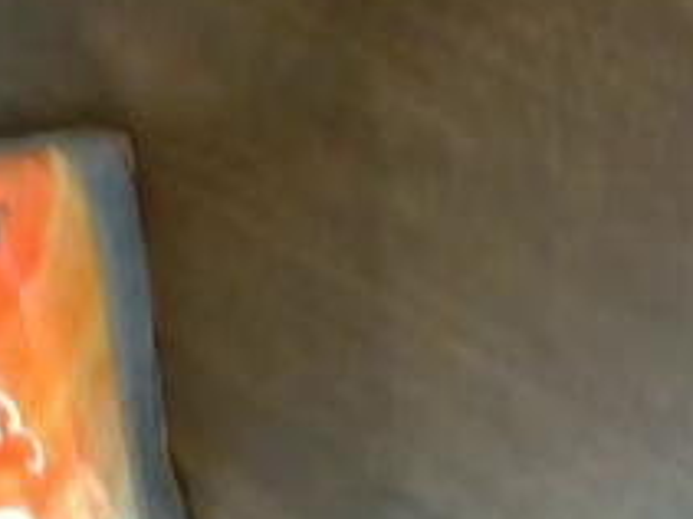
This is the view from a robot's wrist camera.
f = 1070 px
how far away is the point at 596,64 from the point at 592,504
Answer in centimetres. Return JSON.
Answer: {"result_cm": 5.6}
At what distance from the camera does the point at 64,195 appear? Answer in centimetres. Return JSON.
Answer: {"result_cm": 11.9}
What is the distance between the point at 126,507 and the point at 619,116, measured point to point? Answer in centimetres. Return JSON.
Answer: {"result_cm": 7.4}
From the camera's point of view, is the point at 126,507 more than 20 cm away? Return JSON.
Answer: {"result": false}
